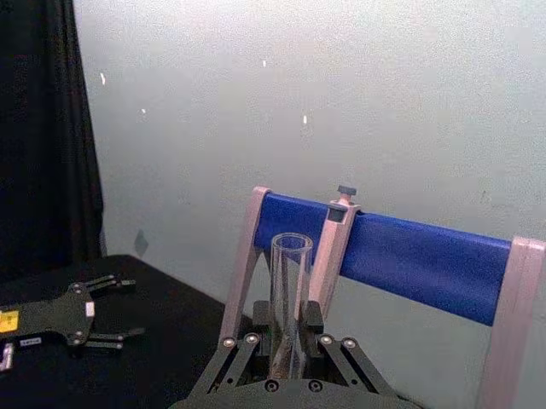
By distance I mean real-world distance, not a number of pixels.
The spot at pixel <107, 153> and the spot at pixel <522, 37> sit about 89.4 centimeters from each other.
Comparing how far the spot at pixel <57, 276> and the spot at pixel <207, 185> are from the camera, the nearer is the spot at pixel <207, 185>.
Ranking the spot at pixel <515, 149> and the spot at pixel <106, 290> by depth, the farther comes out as the spot at pixel <106, 290>.
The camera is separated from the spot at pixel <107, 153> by 90.0 centimeters.
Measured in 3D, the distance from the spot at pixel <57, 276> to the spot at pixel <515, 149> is 88.4 centimeters.
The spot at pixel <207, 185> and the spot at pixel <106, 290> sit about 28.9 centimeters from each other.
